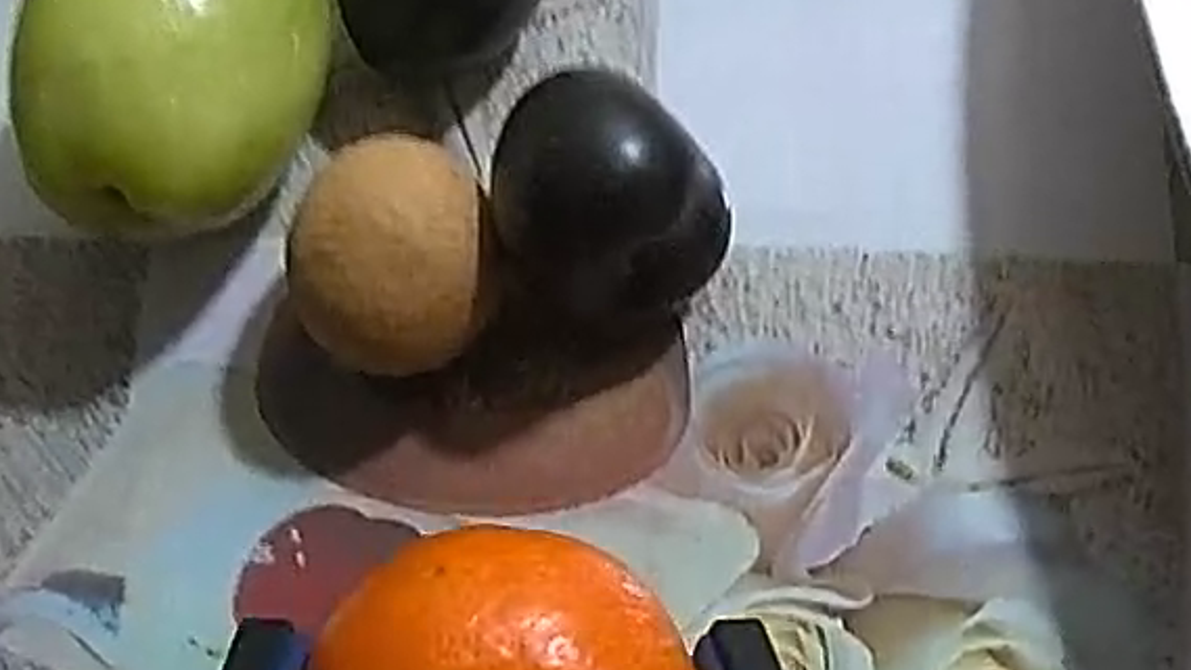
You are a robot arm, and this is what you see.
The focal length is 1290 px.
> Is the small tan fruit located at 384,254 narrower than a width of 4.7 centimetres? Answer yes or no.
yes
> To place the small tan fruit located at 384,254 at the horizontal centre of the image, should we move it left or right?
right
